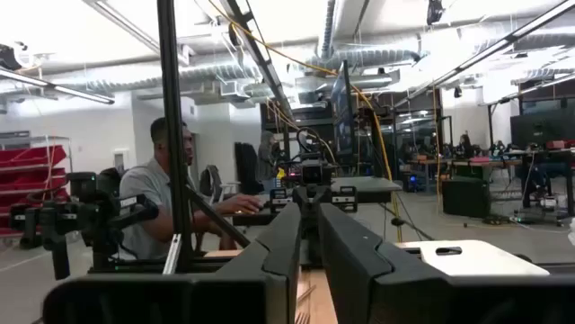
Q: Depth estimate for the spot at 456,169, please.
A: approx. 457.6 centimetres
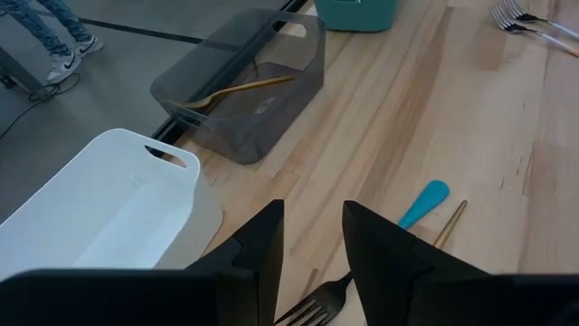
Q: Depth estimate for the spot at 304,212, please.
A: approx. 29.4 centimetres
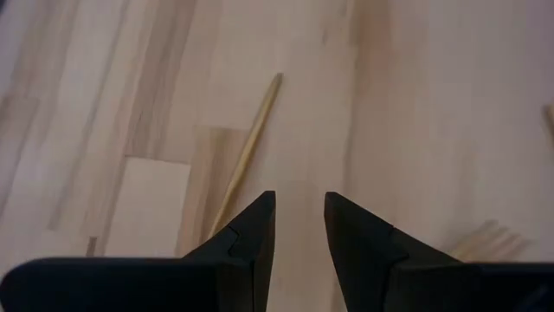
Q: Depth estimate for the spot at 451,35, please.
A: approx. 18.1 centimetres
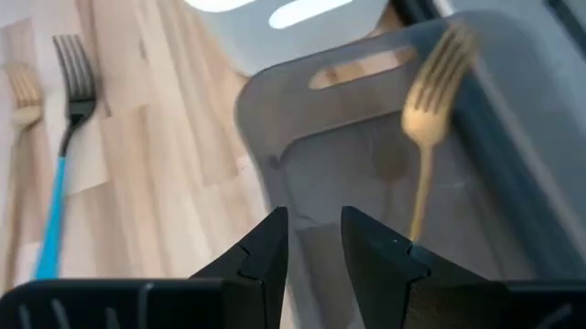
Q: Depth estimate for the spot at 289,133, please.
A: approx. 20.8 centimetres
